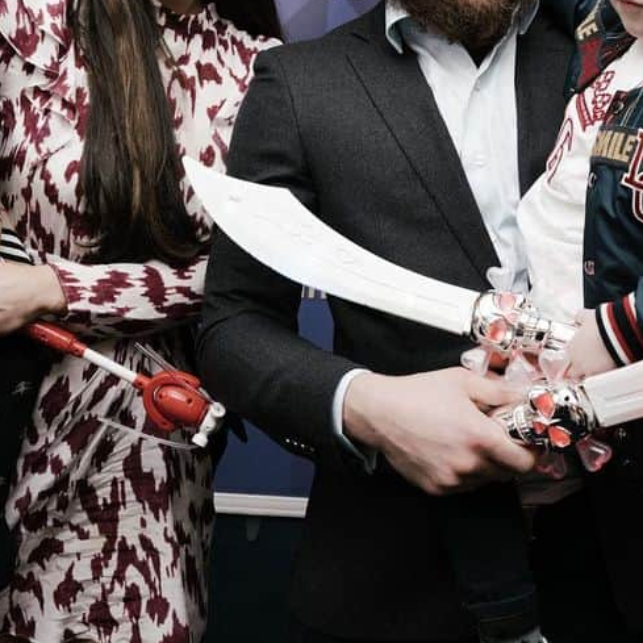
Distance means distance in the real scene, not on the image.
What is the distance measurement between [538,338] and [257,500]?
2272mm

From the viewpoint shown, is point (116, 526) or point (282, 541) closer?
point (116, 526)

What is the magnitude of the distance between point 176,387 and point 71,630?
14.3 inches

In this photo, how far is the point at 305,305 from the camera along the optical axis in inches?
124

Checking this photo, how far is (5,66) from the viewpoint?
161 centimetres

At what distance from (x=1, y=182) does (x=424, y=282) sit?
62 cm

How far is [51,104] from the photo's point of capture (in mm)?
1592

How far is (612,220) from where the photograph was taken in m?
1.23

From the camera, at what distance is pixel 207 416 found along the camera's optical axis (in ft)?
5.01

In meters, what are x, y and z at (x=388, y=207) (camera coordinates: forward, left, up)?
(1.38, -0.07, 0.12)

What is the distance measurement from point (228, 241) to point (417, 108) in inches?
10.2

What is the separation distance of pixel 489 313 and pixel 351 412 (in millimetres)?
170

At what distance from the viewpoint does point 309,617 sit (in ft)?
4.88

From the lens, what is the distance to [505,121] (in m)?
1.42

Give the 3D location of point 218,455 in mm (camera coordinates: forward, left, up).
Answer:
(1706, 132, -170)

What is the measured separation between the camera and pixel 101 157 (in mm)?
1529

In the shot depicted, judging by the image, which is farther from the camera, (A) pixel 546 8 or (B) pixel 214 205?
(A) pixel 546 8

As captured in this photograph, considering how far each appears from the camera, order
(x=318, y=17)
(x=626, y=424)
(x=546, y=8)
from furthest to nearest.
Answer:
(x=318, y=17), (x=546, y=8), (x=626, y=424)

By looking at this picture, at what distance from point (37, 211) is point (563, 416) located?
725 mm

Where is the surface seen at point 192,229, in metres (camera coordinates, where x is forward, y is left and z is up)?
(1.62, 0.16, 0.11)

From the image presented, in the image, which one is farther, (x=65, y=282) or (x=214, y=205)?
(x=65, y=282)

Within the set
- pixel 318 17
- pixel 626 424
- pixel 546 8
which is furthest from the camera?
pixel 318 17

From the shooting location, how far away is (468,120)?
4.68ft
